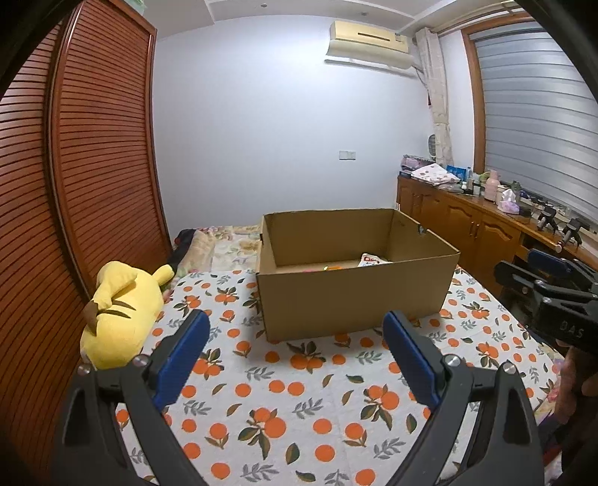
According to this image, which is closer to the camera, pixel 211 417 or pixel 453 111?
pixel 211 417

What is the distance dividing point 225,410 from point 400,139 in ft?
8.471

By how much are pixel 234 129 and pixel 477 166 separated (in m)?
2.233

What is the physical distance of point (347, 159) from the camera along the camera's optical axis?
2120 mm

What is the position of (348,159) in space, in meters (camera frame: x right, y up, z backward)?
(0.513, 0.884, -2.122)

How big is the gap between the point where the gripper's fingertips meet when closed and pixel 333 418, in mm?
183

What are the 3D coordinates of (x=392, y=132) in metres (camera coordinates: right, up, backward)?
(1.001, 1.208, -2.033)

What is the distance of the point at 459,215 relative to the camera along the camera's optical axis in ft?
4.585

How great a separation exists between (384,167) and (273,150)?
1162 millimetres

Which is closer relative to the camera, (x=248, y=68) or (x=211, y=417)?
(x=211, y=417)

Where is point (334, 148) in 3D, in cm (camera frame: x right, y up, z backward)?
(36.0, 96.5, -206.2)

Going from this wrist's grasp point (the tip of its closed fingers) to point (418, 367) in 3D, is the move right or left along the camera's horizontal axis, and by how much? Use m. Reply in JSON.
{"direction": "right", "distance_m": 0.047}

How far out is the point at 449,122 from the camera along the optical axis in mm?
1644

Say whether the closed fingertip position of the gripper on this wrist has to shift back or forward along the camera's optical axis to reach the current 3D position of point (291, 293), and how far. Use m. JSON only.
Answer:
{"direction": "forward", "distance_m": 0.152}

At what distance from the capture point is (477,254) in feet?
4.069

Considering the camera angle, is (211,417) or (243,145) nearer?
(211,417)

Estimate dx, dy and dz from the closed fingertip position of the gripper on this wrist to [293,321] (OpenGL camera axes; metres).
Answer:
(-0.005, -0.067, -0.177)

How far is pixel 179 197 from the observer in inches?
80.54

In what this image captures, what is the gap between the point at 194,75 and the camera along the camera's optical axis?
154.7 cm

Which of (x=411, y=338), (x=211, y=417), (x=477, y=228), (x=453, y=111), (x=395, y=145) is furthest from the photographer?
(x=395, y=145)

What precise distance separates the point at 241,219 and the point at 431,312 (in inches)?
82.60

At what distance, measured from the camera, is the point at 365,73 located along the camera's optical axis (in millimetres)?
1737

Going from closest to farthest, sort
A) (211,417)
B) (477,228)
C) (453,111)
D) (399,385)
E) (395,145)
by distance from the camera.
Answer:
(211,417) → (399,385) → (477,228) → (453,111) → (395,145)

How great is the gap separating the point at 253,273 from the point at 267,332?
0.680ft

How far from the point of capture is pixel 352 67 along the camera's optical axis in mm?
1699

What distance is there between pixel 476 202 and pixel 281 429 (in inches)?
70.58

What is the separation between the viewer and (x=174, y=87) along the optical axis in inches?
61.36
